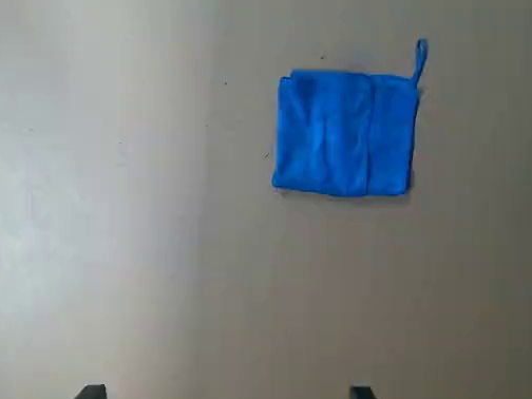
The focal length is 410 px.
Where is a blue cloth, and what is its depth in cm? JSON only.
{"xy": [344, 122], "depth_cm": 50.1}
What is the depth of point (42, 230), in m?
0.56
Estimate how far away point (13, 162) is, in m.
0.54
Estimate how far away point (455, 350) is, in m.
0.58
